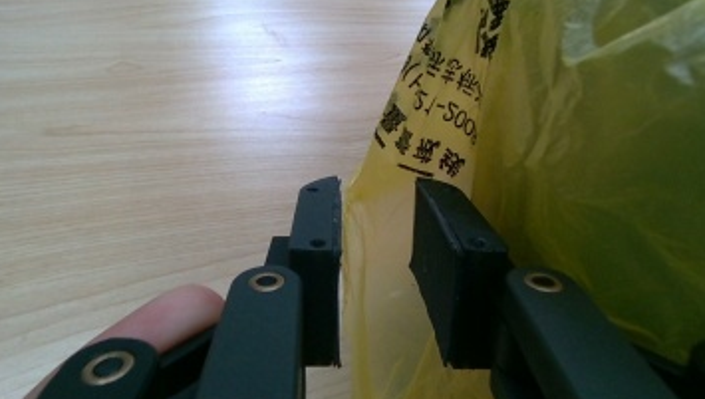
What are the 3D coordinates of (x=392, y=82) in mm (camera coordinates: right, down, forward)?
(29, -85, 313)

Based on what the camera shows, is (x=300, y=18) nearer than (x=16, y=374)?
No

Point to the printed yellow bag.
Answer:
[594, 149]

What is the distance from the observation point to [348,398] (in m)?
0.166

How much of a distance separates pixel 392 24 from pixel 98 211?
28.0 centimetres

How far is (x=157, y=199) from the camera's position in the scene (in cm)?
20.7

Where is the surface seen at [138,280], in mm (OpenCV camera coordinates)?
(-90, 34, 179)

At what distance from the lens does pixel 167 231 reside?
0.645 ft

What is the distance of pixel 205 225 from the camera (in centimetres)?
20.3

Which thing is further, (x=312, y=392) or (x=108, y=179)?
(x=108, y=179)

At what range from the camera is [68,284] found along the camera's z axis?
17.2cm

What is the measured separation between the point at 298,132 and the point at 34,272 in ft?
0.486

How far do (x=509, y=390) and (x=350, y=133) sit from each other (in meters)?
0.209

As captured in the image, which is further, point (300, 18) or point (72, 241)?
point (300, 18)

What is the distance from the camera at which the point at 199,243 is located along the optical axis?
19.7 cm

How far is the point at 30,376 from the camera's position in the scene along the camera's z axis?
0.149m

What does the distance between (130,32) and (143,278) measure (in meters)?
0.200

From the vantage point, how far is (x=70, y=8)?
29.8 cm
